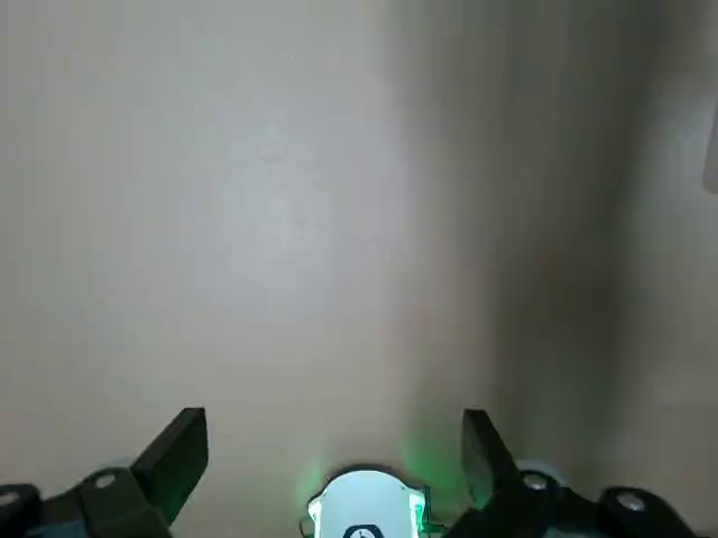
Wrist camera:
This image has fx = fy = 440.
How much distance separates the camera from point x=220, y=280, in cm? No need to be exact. Close to 55cm.
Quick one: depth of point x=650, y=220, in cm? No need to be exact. The camera is 52cm from point x=650, y=220.
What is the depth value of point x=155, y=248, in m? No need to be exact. Its depth is about 0.53m.
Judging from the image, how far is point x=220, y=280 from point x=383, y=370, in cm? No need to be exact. ~25cm
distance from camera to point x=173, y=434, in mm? Roughly 121mm from the viewpoint.
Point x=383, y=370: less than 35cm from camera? no
